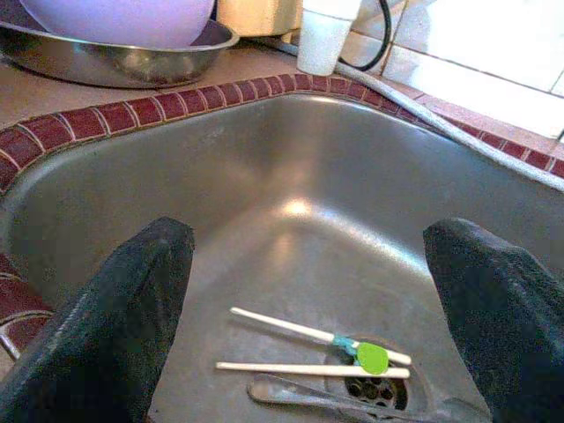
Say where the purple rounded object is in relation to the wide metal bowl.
In the metal bowl

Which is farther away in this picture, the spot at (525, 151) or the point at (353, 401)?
The spot at (525, 151).

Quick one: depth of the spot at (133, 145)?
Somewhere near 21 cm.

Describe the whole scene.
A gripper with two dark fingers is reaching over a stainless steel sink edged with dark red tiles. Two pale sticks joined by a blue-green piece with a green disc lie near the drain, beside a metal utensil. On the counter behind are a metal bowl holding something purple, a white cup and a grey hose.

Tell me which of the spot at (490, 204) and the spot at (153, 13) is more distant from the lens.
The spot at (490, 204) sits farther back.

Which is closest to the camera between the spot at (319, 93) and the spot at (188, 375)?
The spot at (188, 375) sits closer.

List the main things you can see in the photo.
Metal sink, drain, chopsticks with a green disc, metal utensil, metal bowl, purple rounded object, white cup, grey hose, red tile trim, dark gripper fingers

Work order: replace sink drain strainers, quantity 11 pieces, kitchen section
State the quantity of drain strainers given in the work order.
The work order lists 11 pieces.

